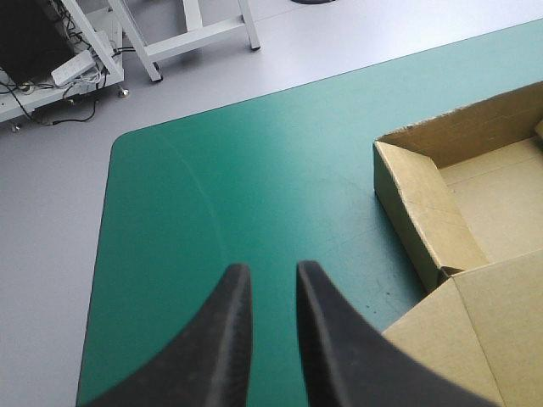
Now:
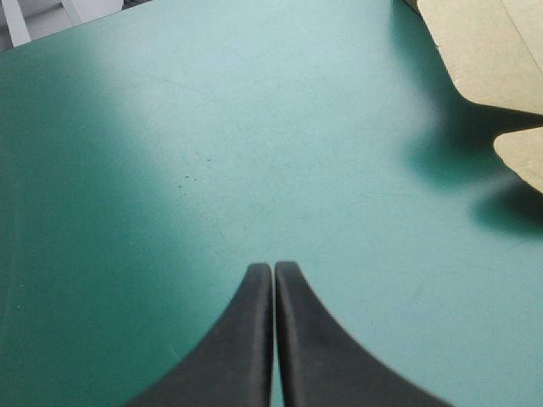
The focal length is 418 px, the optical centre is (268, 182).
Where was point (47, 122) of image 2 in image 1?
[247, 212]
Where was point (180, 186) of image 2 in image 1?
hidden
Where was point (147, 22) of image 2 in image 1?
[335, 107]
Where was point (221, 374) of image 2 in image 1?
on the gripper
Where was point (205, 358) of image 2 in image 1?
on the gripper
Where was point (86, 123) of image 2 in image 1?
[278, 222]
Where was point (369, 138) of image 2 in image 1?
out of view
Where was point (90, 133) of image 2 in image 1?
[282, 235]
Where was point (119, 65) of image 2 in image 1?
[308, 158]
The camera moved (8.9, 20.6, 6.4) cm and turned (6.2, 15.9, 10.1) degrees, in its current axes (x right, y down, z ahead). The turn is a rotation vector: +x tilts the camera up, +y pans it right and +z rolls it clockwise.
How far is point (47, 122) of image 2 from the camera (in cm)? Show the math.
Match in image 1: (247, 212)
Lens distortion: small
Corrected for the turn = (247, 212) rotated by (-6.2, -15.9, -10.1) degrees = (136, 275)
Shift in y = 275 - 122 = 153 px
Pixels from centre = 275 - 182 = 93 px
Depth = (focal length · move down - pixels from centre · move ahead) / shift = (418 · 20.6 - 93 · 6.4) / 153 = (8610.8 - 595.2) / 153 = 8015.6 / 153 = 52.4 cm
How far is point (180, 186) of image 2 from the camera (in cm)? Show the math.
Match in image 1: hidden, so can't triangulate
Estimated depth ≈ 43.2 cm
